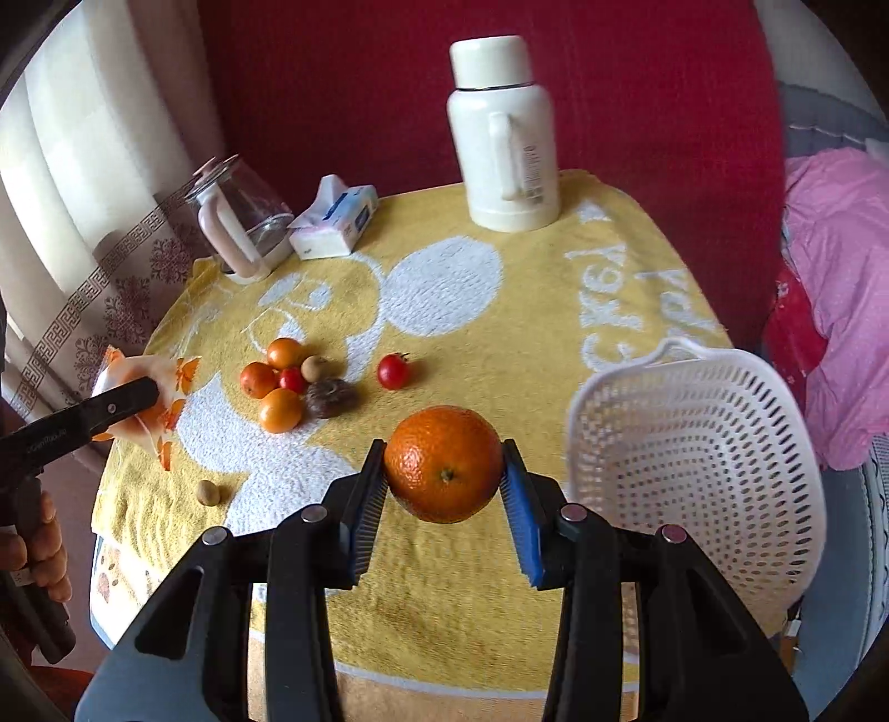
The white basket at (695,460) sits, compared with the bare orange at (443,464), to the right in the photo.
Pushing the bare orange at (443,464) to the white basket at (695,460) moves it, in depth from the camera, farther
